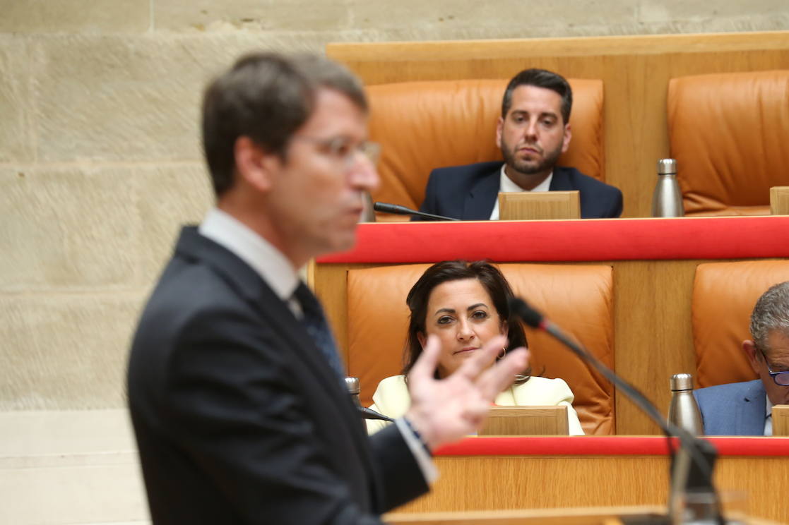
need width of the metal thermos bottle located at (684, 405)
Something like 0.06 metres.
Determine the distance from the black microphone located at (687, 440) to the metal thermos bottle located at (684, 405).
Best guess: 1.30 metres.
